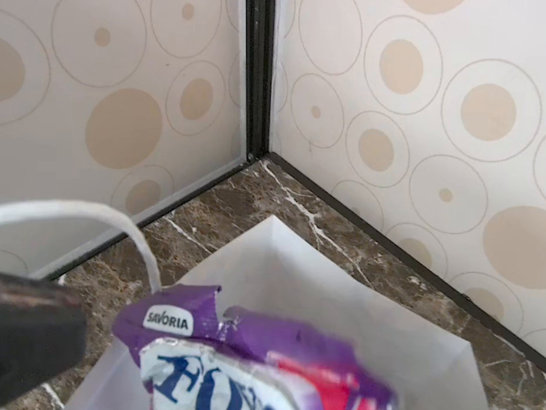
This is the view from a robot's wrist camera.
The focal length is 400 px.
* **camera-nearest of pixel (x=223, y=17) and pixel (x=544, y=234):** pixel (x=544, y=234)
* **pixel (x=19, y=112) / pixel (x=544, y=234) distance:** 23 in
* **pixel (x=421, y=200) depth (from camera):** 21 in
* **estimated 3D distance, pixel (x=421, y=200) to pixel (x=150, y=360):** 19 in
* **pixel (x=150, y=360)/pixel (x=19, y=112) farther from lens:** pixel (x=19, y=112)
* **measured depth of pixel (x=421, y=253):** 22 in
